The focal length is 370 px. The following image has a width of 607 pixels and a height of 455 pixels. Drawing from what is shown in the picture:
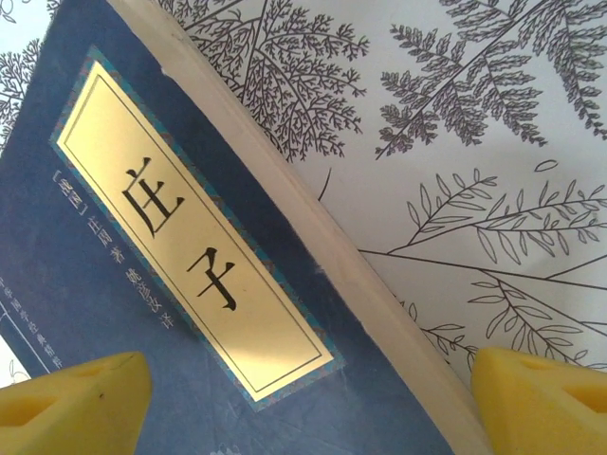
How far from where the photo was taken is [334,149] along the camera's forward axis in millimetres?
104

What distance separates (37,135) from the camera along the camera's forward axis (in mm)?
115

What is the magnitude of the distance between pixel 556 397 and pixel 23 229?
0.510ft

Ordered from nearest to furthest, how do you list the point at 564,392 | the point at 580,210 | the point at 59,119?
the point at 564,392 < the point at 580,210 < the point at 59,119

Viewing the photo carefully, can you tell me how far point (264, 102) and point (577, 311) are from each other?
0.101 meters

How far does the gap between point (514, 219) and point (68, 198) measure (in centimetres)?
12.9

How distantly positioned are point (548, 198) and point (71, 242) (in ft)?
0.454

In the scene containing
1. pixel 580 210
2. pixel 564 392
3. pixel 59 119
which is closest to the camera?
pixel 564 392

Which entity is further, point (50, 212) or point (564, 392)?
point (50, 212)

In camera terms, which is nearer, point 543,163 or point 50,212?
point 543,163

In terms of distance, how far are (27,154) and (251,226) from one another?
0.081 meters

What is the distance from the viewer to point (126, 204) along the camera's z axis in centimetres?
10.8

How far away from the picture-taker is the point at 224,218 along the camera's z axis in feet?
0.326

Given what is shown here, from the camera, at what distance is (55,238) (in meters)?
0.120

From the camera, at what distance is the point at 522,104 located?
0.294 ft

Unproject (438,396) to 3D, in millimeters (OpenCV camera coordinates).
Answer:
(34, 44, 95)

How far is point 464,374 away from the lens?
4.03 inches

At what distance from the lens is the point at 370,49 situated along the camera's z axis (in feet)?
0.322

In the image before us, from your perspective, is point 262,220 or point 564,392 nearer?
point 564,392

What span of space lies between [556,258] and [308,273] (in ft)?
0.204

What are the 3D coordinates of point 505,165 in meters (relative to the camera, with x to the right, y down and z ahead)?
(0.050, -0.016, 0.092)

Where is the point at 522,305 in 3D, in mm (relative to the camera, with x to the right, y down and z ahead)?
(56, 20, 96)

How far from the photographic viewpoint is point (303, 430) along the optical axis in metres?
0.104

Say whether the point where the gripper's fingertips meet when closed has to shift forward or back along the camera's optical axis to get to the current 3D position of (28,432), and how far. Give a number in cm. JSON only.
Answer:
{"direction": "back", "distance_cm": 3.5}

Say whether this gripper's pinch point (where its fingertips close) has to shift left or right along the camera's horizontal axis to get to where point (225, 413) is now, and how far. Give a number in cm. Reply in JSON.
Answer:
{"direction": "left", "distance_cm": 2.6}

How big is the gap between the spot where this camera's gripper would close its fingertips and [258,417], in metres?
0.029

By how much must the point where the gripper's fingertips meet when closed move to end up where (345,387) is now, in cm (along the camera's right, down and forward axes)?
(0.9, 0.7, 0.5)
